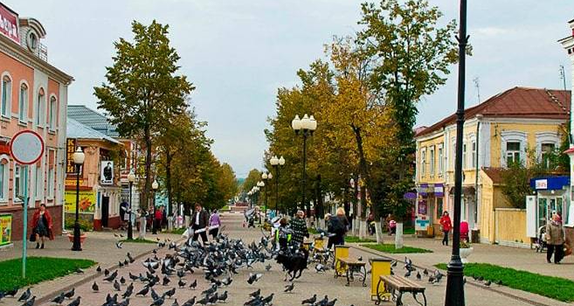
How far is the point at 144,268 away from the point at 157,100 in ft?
73.7

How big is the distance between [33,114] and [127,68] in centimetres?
727

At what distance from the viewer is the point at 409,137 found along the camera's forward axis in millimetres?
45979

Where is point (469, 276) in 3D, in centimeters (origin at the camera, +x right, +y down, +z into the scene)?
(456, 308, 2131)

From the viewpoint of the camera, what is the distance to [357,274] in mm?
21846

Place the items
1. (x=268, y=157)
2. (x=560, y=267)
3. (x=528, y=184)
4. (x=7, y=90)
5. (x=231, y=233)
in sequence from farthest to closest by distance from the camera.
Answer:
(x=268, y=157)
(x=231, y=233)
(x=528, y=184)
(x=7, y=90)
(x=560, y=267)

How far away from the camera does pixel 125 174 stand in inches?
2726

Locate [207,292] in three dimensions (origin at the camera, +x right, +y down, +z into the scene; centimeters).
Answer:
(-140, 244, 1477)

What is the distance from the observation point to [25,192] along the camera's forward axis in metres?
16.4

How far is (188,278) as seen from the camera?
19942 mm

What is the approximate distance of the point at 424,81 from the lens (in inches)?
1660

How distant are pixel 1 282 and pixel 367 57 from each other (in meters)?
29.3

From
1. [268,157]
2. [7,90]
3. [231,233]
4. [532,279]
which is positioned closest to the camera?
[532,279]

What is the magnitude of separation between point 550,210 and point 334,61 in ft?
43.2

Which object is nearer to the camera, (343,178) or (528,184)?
(528,184)

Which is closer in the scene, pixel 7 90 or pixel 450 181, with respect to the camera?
pixel 7 90

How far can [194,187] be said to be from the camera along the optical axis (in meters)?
64.8

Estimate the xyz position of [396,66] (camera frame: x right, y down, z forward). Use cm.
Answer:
(546, -432, 4215)

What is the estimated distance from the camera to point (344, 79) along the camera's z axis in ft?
129

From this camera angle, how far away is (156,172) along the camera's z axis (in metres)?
58.5

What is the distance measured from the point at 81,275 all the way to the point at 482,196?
29.4 metres

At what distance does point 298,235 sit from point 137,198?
5543cm

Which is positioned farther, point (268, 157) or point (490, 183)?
point (268, 157)
